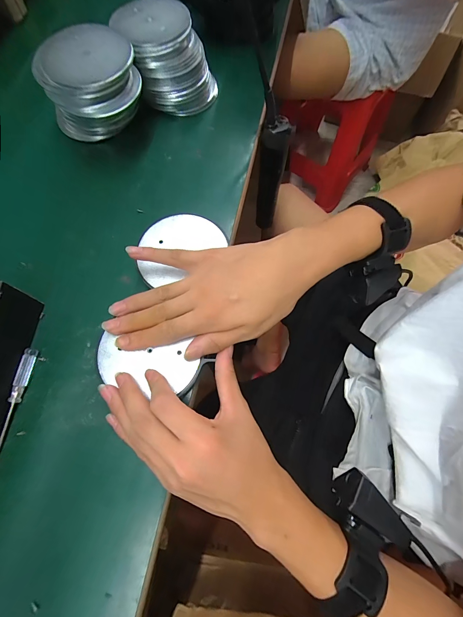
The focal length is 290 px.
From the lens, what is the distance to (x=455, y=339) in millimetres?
282

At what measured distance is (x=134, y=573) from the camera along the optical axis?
0.224 metres

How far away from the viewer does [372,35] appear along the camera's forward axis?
2.224 feet

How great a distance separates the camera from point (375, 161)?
3.848 feet

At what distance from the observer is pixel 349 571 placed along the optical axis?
216 mm

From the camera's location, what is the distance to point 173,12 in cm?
33.2

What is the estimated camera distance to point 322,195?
1.150 metres

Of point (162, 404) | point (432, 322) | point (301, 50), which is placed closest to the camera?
point (162, 404)

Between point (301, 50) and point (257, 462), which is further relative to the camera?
point (301, 50)

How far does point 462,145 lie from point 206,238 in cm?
105.9

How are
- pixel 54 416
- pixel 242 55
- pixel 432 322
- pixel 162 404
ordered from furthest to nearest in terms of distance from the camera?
pixel 242 55, pixel 432 322, pixel 54 416, pixel 162 404

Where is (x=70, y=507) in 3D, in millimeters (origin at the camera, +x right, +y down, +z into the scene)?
(-132, 163, 237)

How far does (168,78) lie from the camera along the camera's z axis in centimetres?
34.1

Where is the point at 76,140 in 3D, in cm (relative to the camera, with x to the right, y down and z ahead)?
(-19.4, -21.0, 36.2)

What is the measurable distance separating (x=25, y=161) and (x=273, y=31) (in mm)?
414

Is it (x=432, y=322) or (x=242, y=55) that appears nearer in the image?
(x=432, y=322)

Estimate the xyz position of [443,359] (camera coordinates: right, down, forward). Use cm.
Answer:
(21.3, 5.2, 29.0)

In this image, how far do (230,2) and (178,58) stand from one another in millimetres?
116

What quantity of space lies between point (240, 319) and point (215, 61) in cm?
37.6

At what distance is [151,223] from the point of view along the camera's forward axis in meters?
0.320

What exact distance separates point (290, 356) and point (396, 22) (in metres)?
0.828

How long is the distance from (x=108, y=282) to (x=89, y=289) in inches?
0.80

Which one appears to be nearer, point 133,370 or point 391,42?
point 133,370
